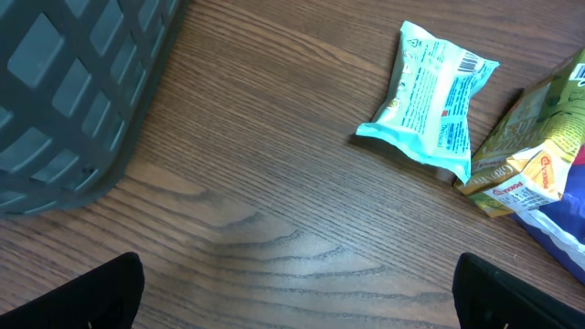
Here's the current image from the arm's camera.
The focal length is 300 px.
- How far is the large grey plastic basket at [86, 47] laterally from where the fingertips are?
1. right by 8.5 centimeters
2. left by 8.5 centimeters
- 2
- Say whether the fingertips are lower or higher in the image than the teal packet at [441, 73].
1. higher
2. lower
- 2
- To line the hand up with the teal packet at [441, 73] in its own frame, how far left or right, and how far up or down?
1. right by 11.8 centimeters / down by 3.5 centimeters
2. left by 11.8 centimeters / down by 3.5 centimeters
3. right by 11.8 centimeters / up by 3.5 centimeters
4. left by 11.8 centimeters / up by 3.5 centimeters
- 3
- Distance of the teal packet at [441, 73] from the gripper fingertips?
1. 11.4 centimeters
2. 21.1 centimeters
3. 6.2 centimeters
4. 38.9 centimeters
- 2
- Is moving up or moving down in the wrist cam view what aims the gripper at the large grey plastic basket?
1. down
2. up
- 2
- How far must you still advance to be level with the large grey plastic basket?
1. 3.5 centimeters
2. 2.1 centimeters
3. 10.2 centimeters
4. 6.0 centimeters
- 4
